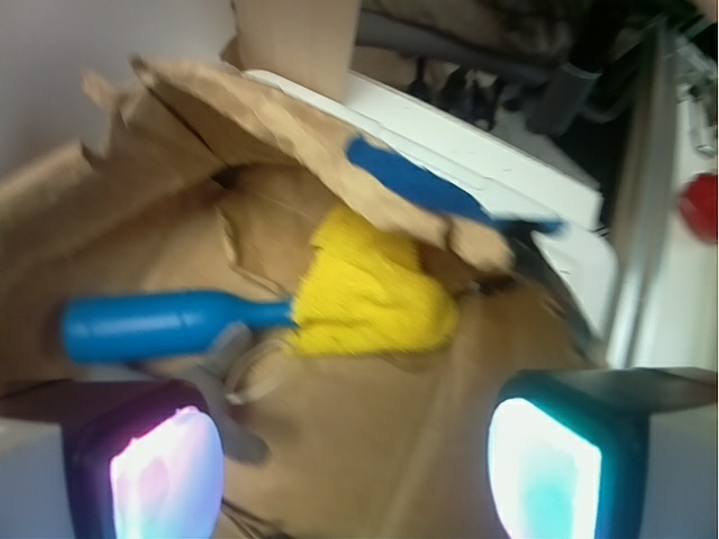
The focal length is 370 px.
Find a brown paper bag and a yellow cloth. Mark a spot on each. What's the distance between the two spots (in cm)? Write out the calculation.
Brown paper bag: pixel (375, 440), depth ≈ 19.0 cm
Yellow cloth: pixel (367, 300), depth ≈ 18.0 cm
Gap across the image ≈ 7.4 cm
Depth gap = 19.0 - 18.0 = 1.0 cm
Total distance = sqrt(gap across the image^2 + depth gap^2) = sqrt(7.4^2 + 1.0^2) = 7.5 cm
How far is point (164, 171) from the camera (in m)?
0.150
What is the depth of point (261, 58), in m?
0.241
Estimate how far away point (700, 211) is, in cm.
26.5
